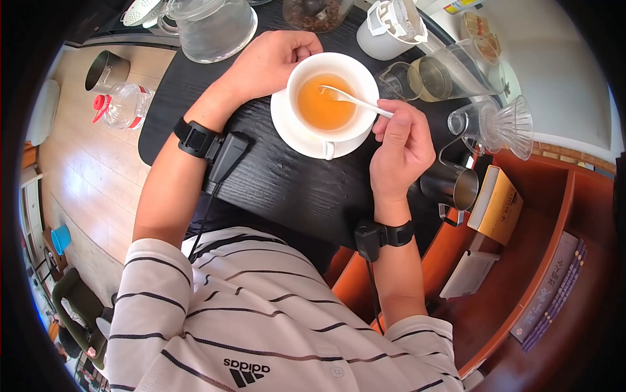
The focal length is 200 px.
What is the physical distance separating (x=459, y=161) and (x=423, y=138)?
232 mm

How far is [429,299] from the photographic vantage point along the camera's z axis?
0.51 metres

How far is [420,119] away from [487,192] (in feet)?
1.28

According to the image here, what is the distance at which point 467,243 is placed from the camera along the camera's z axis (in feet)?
1.75

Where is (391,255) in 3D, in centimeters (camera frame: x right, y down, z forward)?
(10.8, 8.5, 30.6)

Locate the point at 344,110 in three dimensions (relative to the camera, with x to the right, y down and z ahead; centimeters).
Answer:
(2.4, -11.7, 23.7)

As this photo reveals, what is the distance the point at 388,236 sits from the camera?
0.940 feet

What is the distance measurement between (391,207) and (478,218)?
0.34 meters

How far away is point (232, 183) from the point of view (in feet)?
0.88

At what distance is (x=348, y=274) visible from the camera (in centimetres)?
84.5

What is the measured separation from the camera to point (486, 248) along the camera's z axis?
51.2 centimetres

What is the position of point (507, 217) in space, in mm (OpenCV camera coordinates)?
(566, 45, 428)

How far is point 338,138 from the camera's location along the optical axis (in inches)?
7.99

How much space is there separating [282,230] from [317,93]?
0.965 ft

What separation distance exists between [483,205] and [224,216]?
620mm

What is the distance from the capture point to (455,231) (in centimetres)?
50.4

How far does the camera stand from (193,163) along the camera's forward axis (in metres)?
0.20
